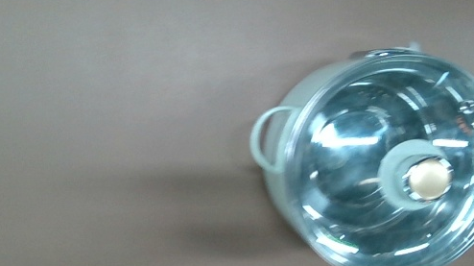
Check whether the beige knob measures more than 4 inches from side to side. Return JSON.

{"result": false}

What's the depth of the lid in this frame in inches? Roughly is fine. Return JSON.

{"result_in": 14}

